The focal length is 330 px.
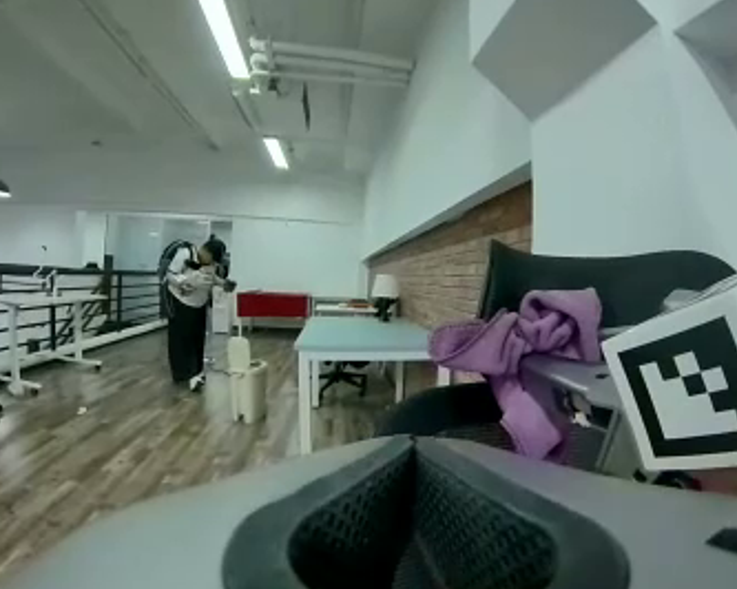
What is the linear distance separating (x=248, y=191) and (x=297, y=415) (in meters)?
3.632

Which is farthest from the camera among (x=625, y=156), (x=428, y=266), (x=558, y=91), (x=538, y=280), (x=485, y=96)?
(x=428, y=266)

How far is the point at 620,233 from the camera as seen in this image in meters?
0.466

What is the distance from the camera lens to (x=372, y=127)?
12.732 feet

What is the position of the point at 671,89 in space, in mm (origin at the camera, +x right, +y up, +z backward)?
(441, 302, -321)

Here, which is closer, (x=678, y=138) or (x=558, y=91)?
(x=678, y=138)

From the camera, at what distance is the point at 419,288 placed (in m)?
2.495

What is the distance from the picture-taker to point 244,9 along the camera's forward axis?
7.261 ft

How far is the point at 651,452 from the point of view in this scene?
10.7 centimetres

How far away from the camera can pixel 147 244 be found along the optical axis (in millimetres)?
4907

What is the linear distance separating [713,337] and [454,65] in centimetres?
185.3

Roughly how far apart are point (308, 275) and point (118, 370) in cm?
281.6

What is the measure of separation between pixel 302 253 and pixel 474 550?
5101 mm

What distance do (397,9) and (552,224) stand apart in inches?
97.04

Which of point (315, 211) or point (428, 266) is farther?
point (315, 211)

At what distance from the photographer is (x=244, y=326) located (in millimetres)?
5508

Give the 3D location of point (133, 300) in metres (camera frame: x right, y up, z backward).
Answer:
(-3.798, -0.123, -4.904)

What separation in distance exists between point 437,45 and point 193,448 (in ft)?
9.771

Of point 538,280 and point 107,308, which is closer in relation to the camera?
point 538,280

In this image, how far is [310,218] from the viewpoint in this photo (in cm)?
498.0

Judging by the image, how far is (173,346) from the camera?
9.924 ft

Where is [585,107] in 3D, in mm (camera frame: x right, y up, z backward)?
(424, 372, -520)

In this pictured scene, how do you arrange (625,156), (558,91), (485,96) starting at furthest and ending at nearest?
1. (485,96)
2. (558,91)
3. (625,156)
